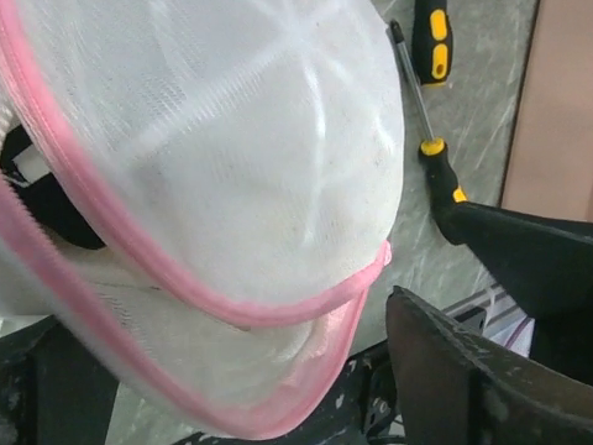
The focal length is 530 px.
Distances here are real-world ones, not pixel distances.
**how far away is the spot at pixel 77,375 from the spot at pixel 488,14
Answer in a sentence.**
They're about 0.432 m apart.

**How far is the spot at pixel 541,11 from me, looking through this camera? Tell me briefly.**
Approximately 0.482 m.

**Which is more close to camera, the spot at pixel 42,282 or the spot at pixel 488,14? Answer in a sentence.**
The spot at pixel 42,282 is nearer.

**what depth is the spot at pixel 419,5 at
Tell me briefly.**
0.359 m from the camera.

**What is the true 3D distance from the spot at pixel 42,282 to the spot at pixel 541,11? Tell me briefly.**
About 0.505 m.

**Now determine: the spot at pixel 121,409 or the spot at pixel 77,375, which is farther from the camera? Tell me briefly.**
The spot at pixel 121,409.

